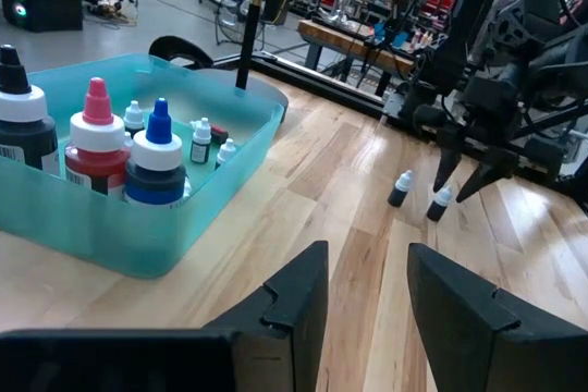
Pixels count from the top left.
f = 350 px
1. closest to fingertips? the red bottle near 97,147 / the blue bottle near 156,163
the blue bottle
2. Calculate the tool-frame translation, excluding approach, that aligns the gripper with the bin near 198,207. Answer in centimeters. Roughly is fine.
left: 12 centimeters, down: 4 centimeters
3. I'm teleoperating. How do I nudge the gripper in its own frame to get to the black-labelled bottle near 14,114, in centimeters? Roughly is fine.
left: 22 centimeters, up: 3 centimeters, forward: 13 centimeters
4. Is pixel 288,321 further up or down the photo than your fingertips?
down
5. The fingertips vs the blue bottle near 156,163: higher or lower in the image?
lower
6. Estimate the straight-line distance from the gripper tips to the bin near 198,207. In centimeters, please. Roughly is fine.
20 centimeters
